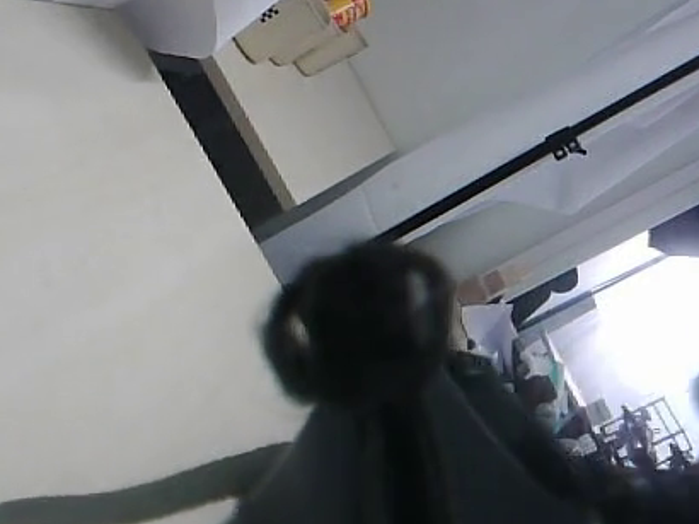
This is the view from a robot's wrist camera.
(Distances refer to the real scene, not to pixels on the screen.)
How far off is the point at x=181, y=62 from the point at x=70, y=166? 514 mm
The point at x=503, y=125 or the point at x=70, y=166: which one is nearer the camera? the point at x=70, y=166
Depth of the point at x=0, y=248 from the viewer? 574 mm
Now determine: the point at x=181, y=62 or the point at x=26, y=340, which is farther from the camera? the point at x=181, y=62
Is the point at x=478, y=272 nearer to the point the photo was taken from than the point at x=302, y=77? nope
